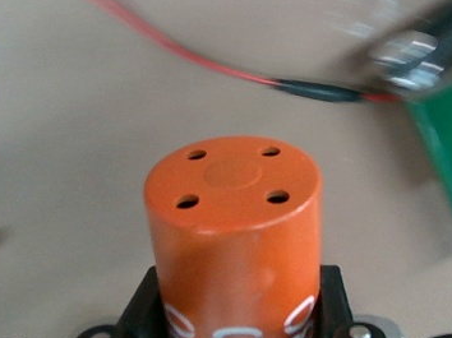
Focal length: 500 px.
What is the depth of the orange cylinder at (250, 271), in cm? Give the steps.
Real size ≈ 4.0 cm
Opposite edges: (157, 271), (318, 271)
Size in pixels = 318 - 157 = 161 px
Depth = focal length × real size / size in pixels = 500 × 4.0 / 161 = 12.4 cm
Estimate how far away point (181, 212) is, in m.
0.112
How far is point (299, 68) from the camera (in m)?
0.315
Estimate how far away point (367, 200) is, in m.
0.356
